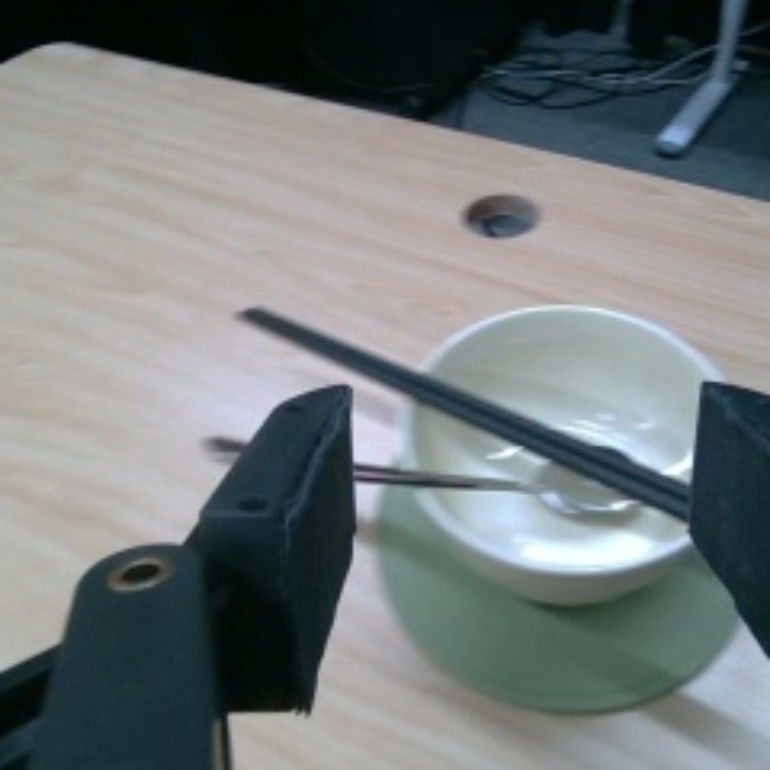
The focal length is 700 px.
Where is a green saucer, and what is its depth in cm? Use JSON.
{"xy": [556, 659], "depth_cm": 26.1}
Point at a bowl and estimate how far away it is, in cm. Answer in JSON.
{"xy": [582, 367], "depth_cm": 29.9}
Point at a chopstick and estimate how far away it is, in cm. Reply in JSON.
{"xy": [527, 428], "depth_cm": 28.3}
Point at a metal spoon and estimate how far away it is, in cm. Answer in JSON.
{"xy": [566, 492], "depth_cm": 28.6}
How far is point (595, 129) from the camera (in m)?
1.746
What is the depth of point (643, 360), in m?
0.284
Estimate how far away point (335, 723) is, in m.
0.253
